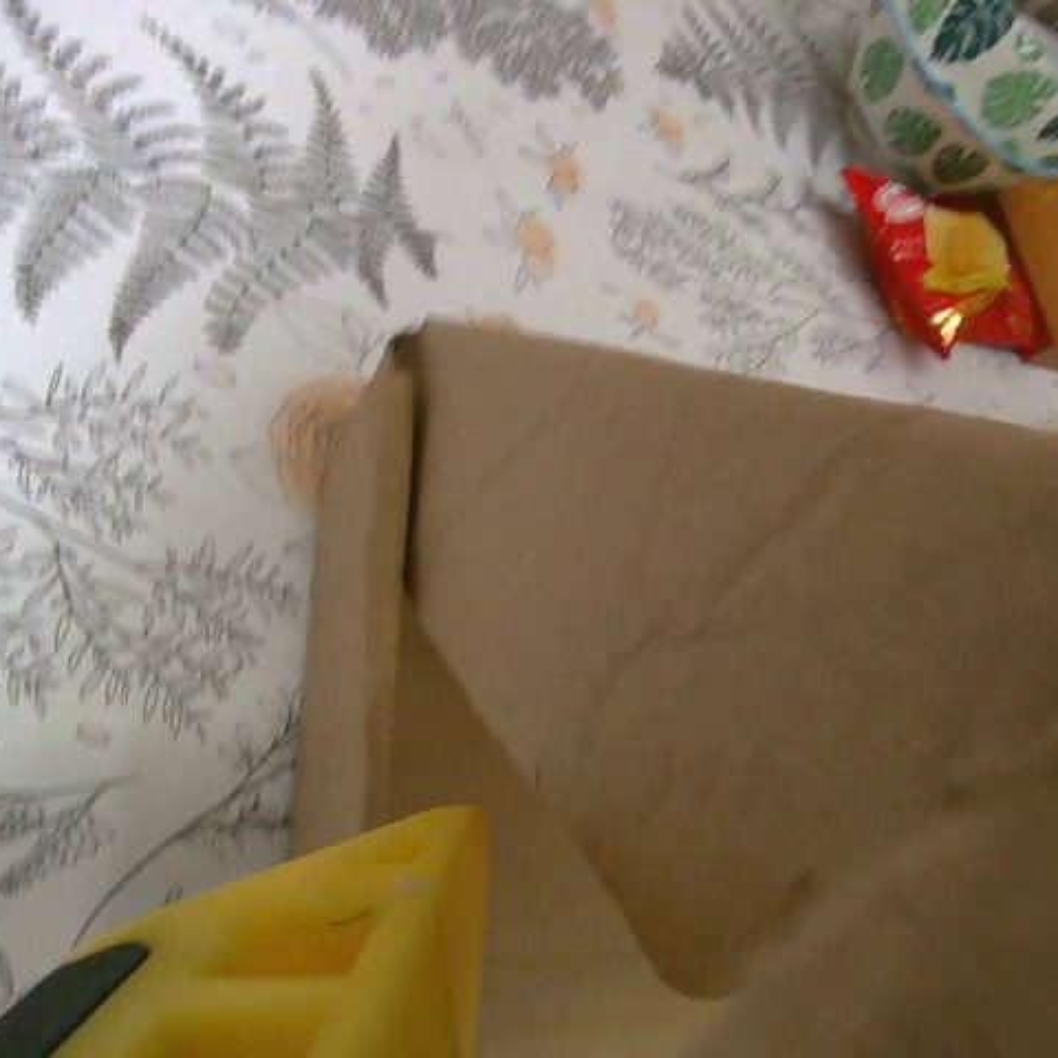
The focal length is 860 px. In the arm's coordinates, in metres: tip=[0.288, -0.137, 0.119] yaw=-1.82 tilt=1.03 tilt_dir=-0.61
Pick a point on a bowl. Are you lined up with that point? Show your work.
Bowl: at (929, 87)
Where the gripper would land if it went straight down: (600, 847)
Gap right in the image ~ 0.169 m
Gap up in the image ~ 0.289 m
Image right, in the arm's axes = (cos(yaw), sin(yaw)) = (cos(-1.82), sin(-1.82)) = (-0.247, -0.969)
Image up, in the arm's axes = (-sin(yaw), cos(yaw)) = (0.969, -0.247)
Move = gap right * image right + gap up * image up = 0.169 * (-0.247, -0.969) + 0.289 * (0.969, -0.247) = (0.238, -0.235) m
Goal = tip + move = (0.288, -0.137) + (0.238, -0.235) = (0.526, -0.372) m
Distance to move = sqrt(0.238**2 + (-0.235)**2) = 0.334 m
Lined up (within 0.02 m)? 0.334 >= 0.02, so no
